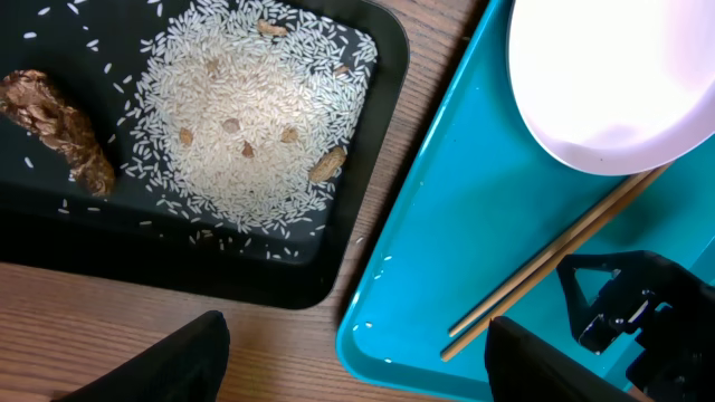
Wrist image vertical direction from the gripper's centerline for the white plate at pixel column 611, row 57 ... Up.
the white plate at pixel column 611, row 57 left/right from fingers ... 169 mm to the right.
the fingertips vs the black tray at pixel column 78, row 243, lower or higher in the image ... Lower.
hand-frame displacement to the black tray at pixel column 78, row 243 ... 179 mm to the left, then 53 mm down, then 123 mm forward.
